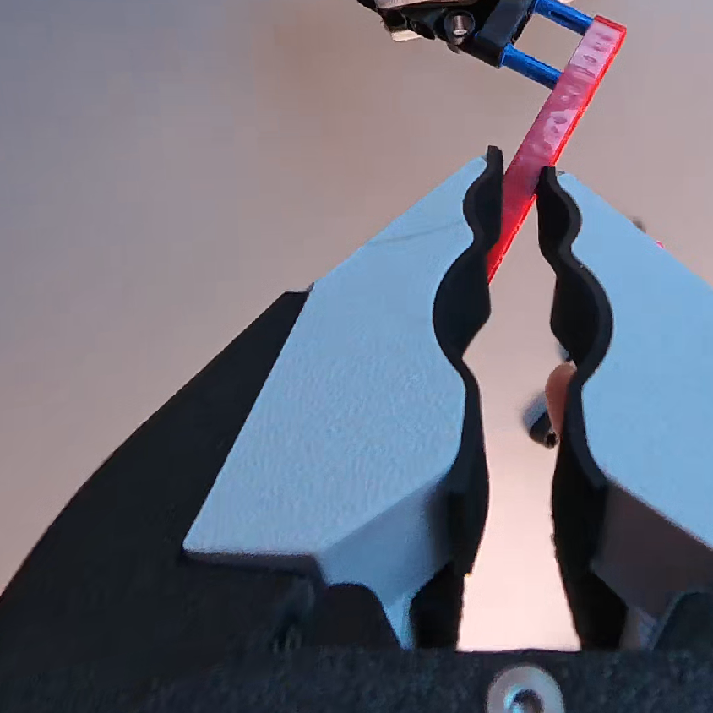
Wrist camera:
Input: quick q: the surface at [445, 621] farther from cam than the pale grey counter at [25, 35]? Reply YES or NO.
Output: YES
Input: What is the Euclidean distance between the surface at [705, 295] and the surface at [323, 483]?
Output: About 5.6 centimetres, straight-line.
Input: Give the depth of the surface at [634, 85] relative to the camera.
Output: About 22.5 centimetres.
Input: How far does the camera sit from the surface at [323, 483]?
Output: Maybe 7.7 centimetres.
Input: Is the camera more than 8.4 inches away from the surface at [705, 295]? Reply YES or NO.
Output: NO
